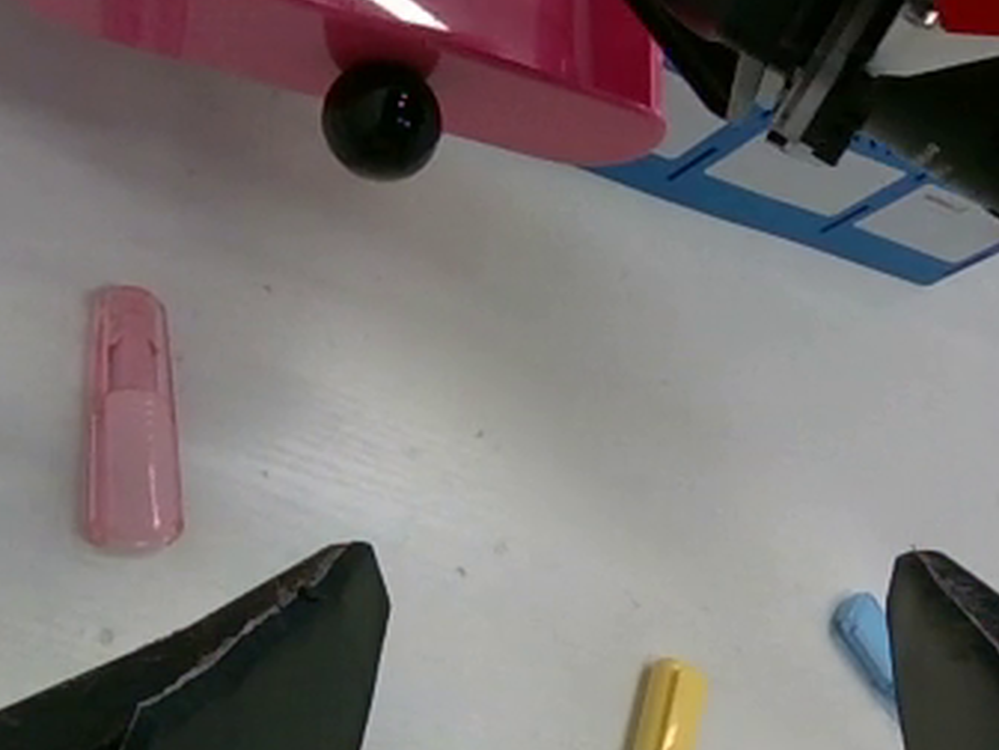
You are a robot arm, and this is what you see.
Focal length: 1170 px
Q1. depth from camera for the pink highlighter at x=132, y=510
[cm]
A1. The estimated depth of the pink highlighter at x=132, y=510 from the camera is 34.9 centimetres.

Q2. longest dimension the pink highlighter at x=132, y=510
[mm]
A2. Judging from the image, the pink highlighter at x=132, y=510 is about 85 millimetres long.

